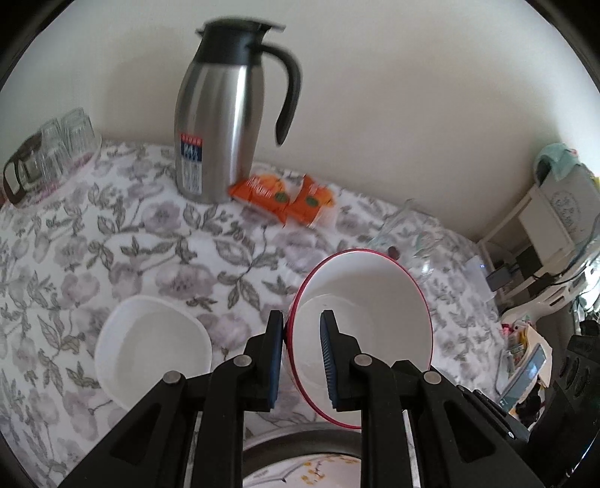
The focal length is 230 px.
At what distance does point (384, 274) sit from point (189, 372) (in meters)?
0.218

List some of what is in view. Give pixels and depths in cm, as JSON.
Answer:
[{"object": "white bowl", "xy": [150, 349], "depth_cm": 20.3}, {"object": "red-rimmed bowl", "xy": [371, 312], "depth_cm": 17.8}, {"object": "floral cloth", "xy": [150, 240], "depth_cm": 27.1}, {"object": "steel jug", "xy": [221, 131], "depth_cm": 24.7}]

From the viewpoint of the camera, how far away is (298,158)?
432mm

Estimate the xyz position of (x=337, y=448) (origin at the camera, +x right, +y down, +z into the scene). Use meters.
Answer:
(0.036, 0.176, 0.157)

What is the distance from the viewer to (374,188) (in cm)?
48.3

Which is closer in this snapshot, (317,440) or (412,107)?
(317,440)

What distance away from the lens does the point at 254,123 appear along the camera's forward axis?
270 mm

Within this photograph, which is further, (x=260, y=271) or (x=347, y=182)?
(x=347, y=182)

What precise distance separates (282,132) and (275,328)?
24.4 centimetres

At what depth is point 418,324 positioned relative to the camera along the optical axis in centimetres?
15.3

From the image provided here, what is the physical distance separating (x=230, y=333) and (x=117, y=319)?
129 millimetres

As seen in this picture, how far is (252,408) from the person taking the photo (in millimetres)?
67

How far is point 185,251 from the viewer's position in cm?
27.9

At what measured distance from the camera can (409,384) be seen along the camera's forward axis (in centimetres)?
6.8

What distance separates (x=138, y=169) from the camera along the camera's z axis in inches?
13.01

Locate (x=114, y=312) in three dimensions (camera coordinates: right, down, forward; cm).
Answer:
(-17.1, 5.0, 15.9)

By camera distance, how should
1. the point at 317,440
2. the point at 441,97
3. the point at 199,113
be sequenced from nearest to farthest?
the point at 317,440
the point at 199,113
the point at 441,97

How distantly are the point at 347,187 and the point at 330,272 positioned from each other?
371 millimetres
